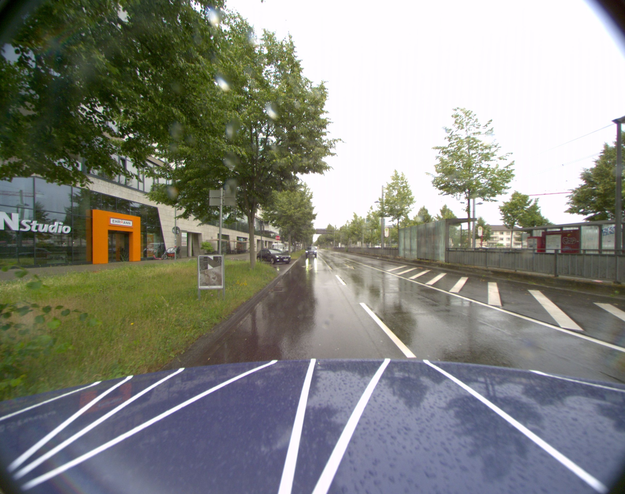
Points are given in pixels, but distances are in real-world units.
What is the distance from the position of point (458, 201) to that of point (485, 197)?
156 cm

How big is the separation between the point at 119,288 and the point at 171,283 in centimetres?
156

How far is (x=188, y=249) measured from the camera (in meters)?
27.3

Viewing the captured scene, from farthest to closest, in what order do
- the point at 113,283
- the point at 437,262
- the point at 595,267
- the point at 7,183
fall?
the point at 437,262
the point at 113,283
the point at 595,267
the point at 7,183

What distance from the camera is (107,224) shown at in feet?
55.5

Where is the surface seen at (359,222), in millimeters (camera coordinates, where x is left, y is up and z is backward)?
(-8494, 4936, -40957)

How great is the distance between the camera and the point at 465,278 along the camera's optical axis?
34.4 ft

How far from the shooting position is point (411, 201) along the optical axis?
67.3 ft

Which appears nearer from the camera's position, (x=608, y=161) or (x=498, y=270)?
(x=498, y=270)

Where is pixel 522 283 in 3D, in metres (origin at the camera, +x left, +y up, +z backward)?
(-7.83, -1.28, -8.22)

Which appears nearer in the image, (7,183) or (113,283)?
(7,183)

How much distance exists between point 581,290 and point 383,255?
727 inches

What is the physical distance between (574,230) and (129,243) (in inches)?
1432

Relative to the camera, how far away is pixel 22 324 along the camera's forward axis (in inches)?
86.8

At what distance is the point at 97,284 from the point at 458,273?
1574cm

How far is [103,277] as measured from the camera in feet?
28.6

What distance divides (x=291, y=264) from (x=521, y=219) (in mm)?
21830

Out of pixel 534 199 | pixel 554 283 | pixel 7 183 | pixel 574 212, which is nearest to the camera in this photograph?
pixel 7 183

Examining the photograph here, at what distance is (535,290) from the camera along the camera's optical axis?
7.22 meters

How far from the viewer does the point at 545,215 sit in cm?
3102

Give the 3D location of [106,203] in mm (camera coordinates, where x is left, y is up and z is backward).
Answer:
(28332, 6321, -30026)

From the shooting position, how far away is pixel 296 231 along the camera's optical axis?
127 feet

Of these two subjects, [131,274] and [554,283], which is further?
[131,274]
